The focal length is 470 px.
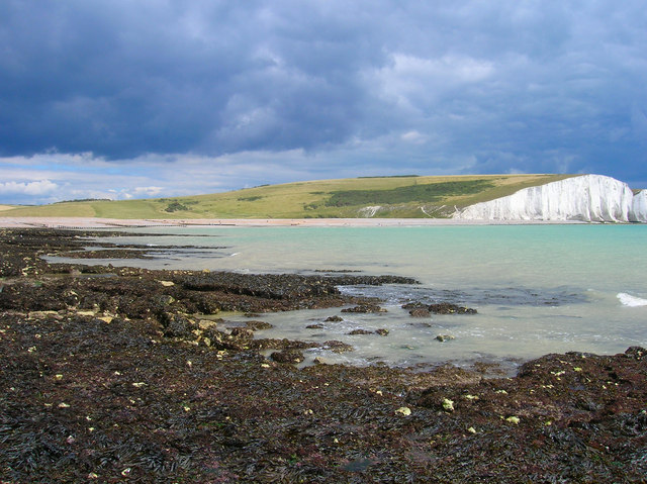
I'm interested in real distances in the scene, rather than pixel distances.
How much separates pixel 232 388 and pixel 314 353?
3.44 m

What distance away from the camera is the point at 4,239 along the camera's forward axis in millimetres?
45031

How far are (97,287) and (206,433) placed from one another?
13309 mm

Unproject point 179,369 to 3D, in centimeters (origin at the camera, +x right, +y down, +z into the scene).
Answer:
(-273, 241, 886)

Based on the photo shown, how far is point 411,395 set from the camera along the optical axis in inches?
316

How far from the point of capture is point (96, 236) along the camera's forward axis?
58.2m

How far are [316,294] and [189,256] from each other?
20021 mm

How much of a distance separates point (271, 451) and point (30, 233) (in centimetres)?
6406

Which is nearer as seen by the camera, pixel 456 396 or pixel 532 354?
pixel 456 396

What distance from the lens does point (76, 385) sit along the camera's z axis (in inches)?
299

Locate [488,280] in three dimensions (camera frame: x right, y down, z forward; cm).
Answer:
(861, 200, 2438)

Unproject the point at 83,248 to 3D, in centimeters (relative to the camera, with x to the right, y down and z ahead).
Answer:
(-2056, 52, 4006)

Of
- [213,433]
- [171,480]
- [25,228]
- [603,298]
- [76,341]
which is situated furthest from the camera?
[25,228]

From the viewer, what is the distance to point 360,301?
18.0m

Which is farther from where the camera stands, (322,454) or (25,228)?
(25,228)

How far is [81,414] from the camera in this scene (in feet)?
21.1

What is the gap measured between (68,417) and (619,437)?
7559mm

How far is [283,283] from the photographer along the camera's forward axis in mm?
20625

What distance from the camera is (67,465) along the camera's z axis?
5.25m

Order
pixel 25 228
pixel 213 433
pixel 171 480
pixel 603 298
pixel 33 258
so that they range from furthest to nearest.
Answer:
1. pixel 25 228
2. pixel 33 258
3. pixel 603 298
4. pixel 213 433
5. pixel 171 480

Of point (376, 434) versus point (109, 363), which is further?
point (109, 363)

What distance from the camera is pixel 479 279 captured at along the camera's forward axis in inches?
974

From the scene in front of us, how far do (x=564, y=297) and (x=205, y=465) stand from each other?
60.2 feet
